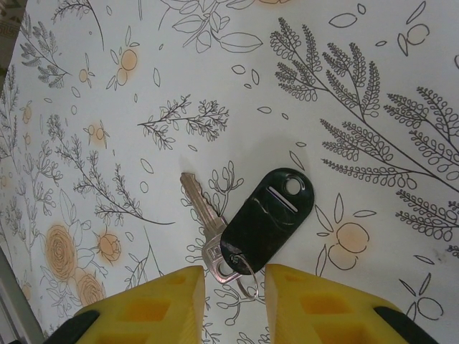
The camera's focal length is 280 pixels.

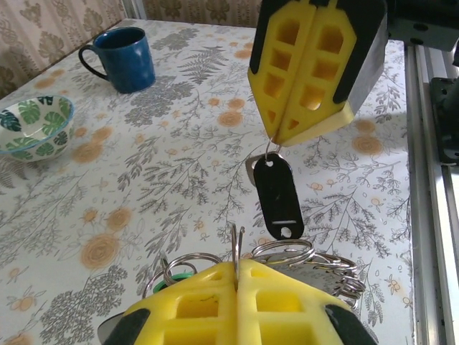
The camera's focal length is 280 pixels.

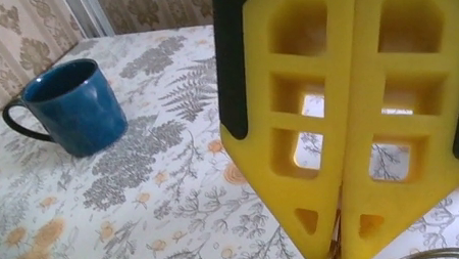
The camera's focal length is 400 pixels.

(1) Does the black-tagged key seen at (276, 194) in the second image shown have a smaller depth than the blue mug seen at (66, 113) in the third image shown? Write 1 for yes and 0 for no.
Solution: 1
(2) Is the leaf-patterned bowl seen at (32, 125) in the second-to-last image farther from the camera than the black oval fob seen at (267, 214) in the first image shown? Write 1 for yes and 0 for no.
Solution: 1
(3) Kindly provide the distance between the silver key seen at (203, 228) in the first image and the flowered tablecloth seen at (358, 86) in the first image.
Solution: 3.4 inches.
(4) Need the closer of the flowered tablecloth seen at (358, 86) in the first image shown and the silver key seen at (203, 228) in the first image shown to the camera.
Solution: The flowered tablecloth.
